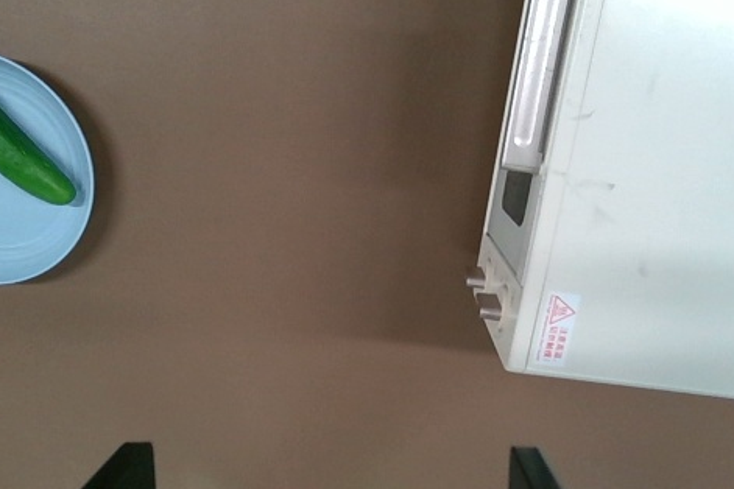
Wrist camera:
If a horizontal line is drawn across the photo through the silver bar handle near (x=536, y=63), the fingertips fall below it.
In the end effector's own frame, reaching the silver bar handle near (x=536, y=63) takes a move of 11 cm right, 14 cm up and 25 cm forward.
